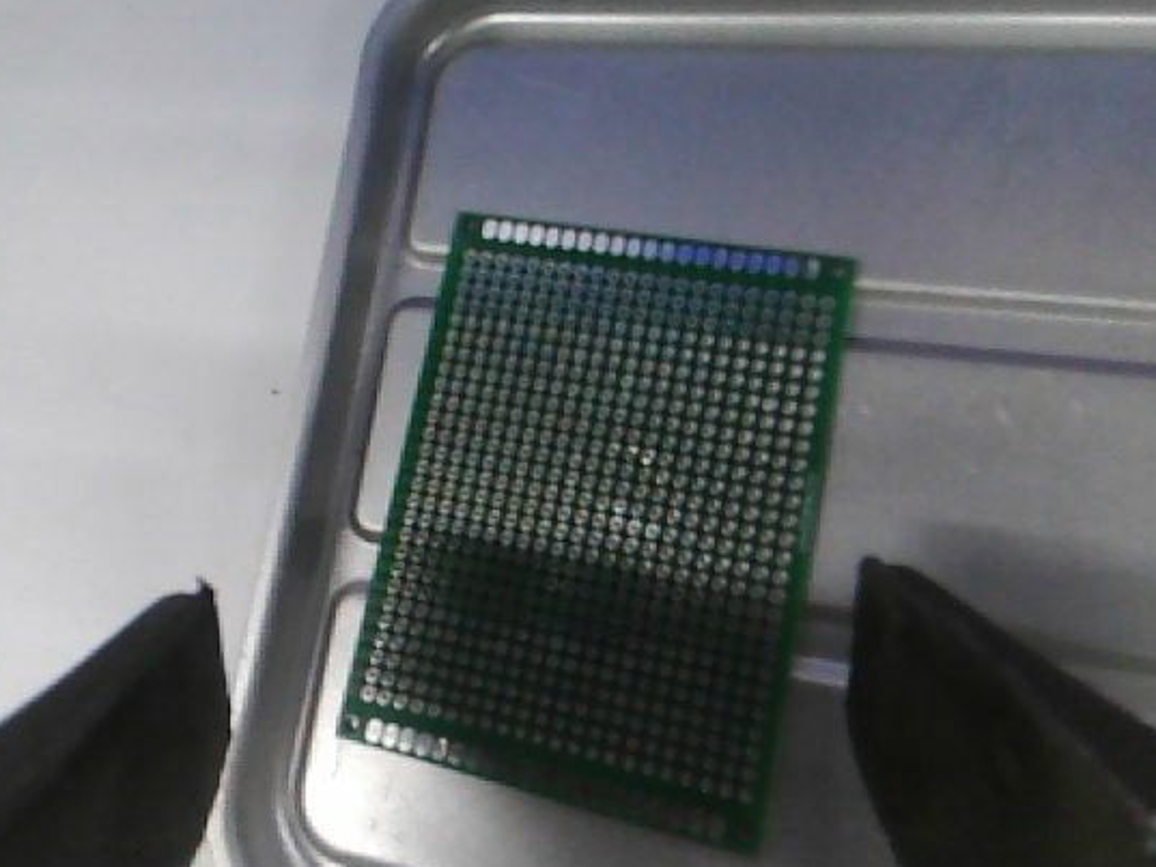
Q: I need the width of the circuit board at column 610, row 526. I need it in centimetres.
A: The circuit board at column 610, row 526: about 6.1 cm.
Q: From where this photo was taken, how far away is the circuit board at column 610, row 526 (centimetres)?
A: Roughly 15.1 cm.
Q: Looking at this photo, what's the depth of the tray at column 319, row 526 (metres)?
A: About 0.161 m from the camera.
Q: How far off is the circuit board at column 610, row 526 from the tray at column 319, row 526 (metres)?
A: It's about 0.045 m.
